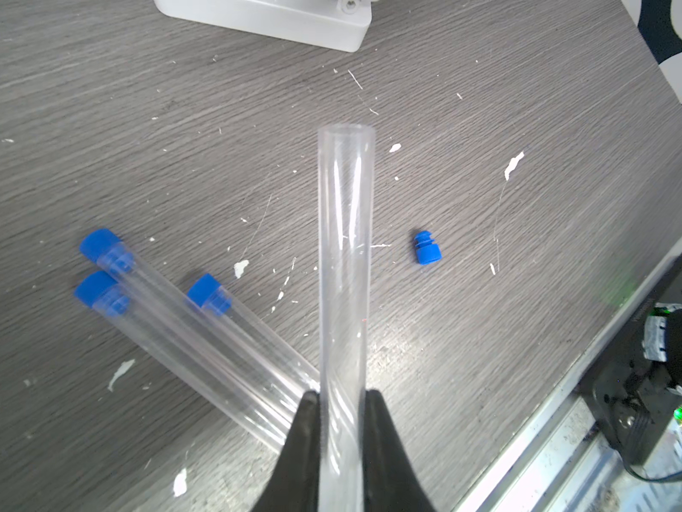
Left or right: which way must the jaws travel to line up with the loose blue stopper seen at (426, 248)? right
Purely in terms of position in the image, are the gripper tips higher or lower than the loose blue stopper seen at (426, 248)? lower
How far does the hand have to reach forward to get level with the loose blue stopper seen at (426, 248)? roughly 114 millimetres
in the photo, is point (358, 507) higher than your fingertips no
